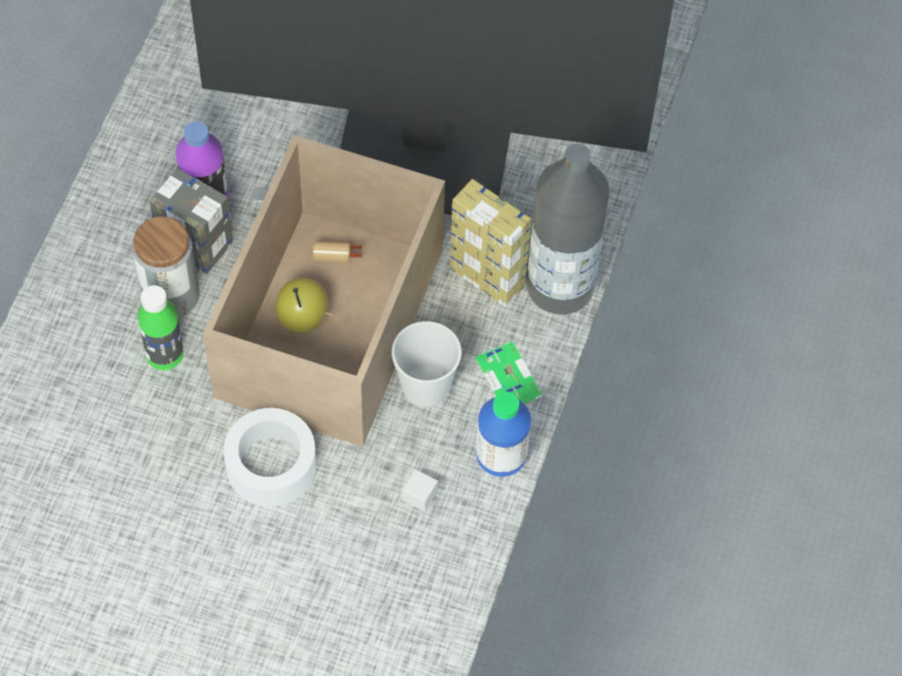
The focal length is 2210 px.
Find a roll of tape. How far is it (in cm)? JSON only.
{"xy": [268, 429], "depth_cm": 272.9}
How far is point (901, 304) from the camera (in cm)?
382.1
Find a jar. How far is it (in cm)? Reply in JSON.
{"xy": [166, 261], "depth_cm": 270.2}
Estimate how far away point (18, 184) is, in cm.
389.9
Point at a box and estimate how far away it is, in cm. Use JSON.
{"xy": [196, 216], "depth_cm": 277.0}
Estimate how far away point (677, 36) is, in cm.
305.3
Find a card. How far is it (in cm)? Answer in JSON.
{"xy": [508, 372], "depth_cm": 280.0}
